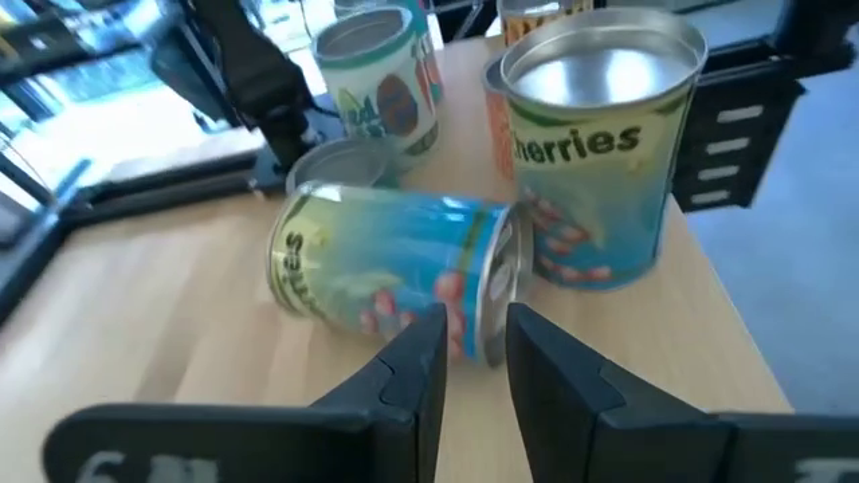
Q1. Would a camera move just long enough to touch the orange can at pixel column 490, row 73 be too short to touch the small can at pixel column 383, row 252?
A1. no

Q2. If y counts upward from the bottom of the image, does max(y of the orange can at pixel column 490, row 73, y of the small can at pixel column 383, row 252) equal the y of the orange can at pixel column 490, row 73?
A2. yes

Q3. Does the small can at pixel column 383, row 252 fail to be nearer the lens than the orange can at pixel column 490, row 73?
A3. no

